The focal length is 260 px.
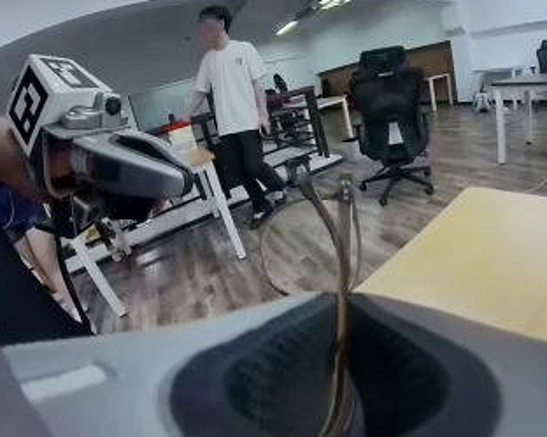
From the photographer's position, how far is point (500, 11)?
2.649 m

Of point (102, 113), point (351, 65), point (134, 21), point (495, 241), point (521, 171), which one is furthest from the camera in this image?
point (351, 65)

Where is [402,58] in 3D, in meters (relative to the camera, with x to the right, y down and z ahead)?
(0.840, -1.075, 1.424)

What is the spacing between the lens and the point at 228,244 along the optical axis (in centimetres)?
229.9

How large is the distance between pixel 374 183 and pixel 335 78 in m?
3.883

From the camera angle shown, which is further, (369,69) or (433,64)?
(433,64)

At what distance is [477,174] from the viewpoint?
1.923 metres

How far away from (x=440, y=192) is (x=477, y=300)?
2032 millimetres

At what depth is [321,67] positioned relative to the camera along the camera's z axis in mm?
5497

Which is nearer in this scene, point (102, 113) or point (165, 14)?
point (102, 113)

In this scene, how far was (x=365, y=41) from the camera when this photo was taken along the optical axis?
4.987m

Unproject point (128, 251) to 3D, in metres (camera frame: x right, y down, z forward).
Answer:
(-1.401, 0.350, 2.583)

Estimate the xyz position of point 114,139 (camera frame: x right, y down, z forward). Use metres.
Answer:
(-0.149, -0.065, 0.231)

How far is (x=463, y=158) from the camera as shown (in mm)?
2290

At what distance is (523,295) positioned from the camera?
233 mm

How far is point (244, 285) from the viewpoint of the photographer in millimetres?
1766

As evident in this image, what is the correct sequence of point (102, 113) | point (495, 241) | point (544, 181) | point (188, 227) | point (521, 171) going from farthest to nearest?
point (188, 227), point (521, 171), point (544, 181), point (495, 241), point (102, 113)

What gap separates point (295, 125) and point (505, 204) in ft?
11.936

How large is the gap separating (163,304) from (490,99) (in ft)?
18.771

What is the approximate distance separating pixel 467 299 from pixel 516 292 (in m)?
0.064

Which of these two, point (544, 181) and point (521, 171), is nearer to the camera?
point (544, 181)

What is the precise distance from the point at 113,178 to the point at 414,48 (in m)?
6.502

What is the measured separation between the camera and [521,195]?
369 millimetres
